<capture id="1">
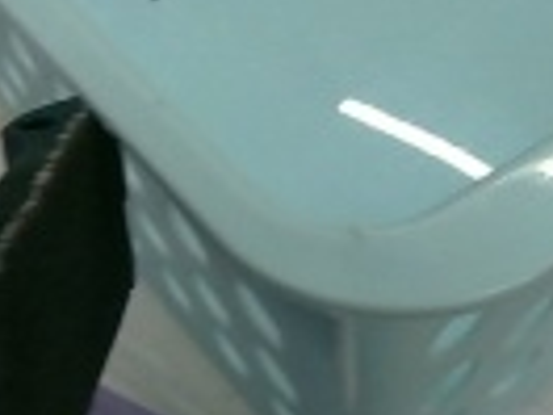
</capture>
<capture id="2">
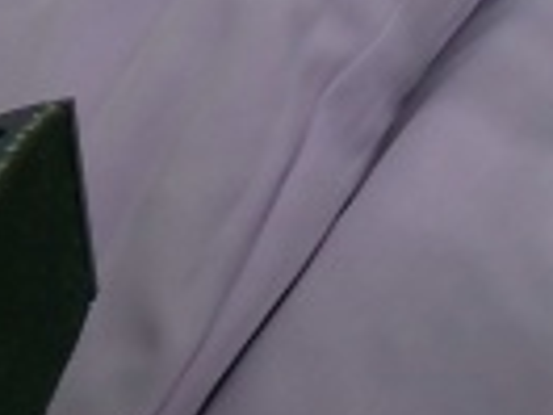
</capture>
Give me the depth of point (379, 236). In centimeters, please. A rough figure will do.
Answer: 13 cm
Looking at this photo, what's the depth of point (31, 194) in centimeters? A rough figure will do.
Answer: 9 cm
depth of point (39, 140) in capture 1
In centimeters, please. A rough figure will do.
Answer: 9 cm
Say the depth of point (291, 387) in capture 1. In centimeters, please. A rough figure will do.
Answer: 11 cm
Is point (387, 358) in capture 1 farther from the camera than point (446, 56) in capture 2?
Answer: no
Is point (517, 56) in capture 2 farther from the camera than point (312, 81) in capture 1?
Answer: no
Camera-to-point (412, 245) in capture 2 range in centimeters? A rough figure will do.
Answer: 13 cm
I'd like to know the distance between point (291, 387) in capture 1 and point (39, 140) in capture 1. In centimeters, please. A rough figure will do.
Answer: 4 cm
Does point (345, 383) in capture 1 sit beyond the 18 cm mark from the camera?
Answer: no
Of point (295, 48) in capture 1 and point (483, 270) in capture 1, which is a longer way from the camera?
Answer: point (295, 48) in capture 1
